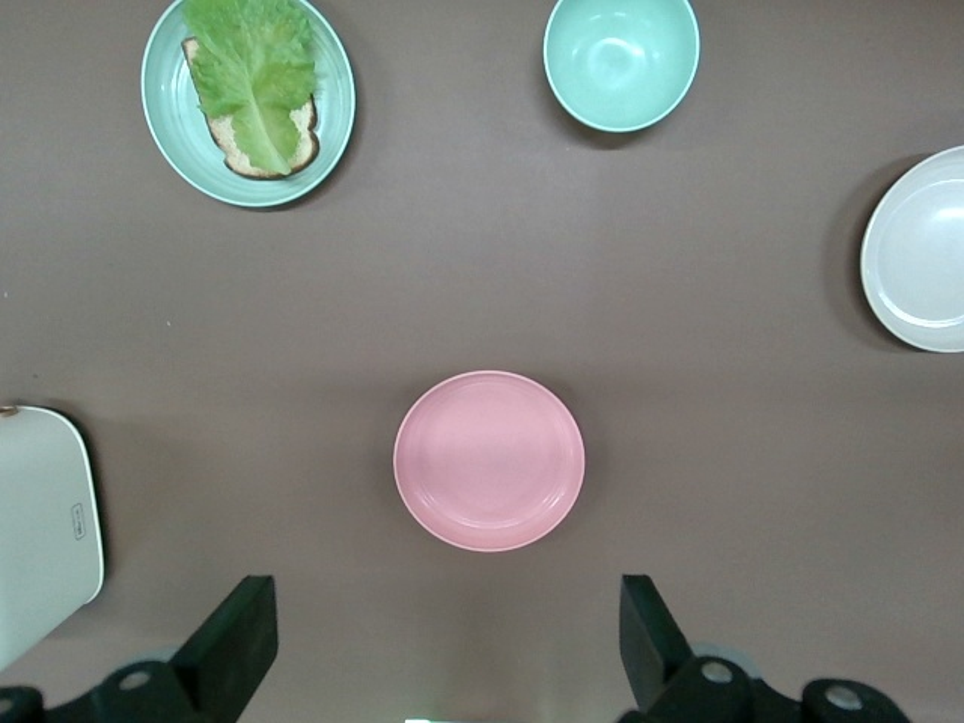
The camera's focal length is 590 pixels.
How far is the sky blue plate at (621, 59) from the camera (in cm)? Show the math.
Real size: about 13.1 cm
Edges: (546, 66), (696, 66)
Apparent size = 696 - 546 = 150 px
Depth = focal length * real size / apparent size = 590 * 13.1 / 150 = 51.5 cm
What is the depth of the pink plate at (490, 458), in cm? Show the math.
Real size: about 19.6 cm
Edges: (395, 460), (583, 460)
Apparent size = 583 - 395 = 188 px
Depth = focal length * real size / apparent size = 590 * 19.6 / 188 = 61.5 cm
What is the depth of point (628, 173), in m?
0.569
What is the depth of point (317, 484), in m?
0.637
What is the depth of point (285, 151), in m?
0.538
